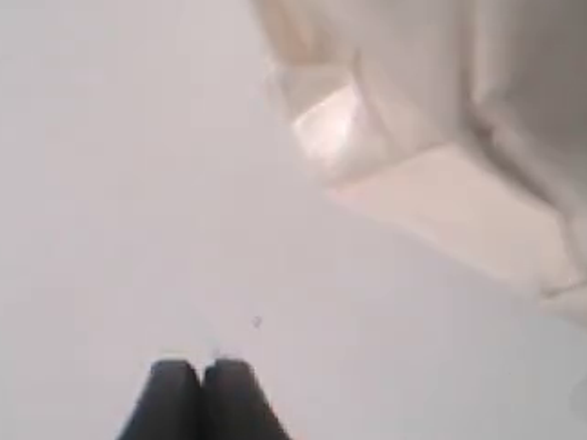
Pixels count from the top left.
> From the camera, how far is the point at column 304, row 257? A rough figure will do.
32 centimetres
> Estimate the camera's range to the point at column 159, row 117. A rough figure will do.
36 centimetres
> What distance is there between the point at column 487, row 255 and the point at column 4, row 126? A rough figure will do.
21 centimetres
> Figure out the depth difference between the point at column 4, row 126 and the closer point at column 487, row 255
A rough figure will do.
8 centimetres
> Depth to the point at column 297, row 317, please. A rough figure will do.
32 centimetres
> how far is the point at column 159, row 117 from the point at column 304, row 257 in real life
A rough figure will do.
9 centimetres
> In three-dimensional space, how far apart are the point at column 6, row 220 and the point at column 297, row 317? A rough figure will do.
13 centimetres
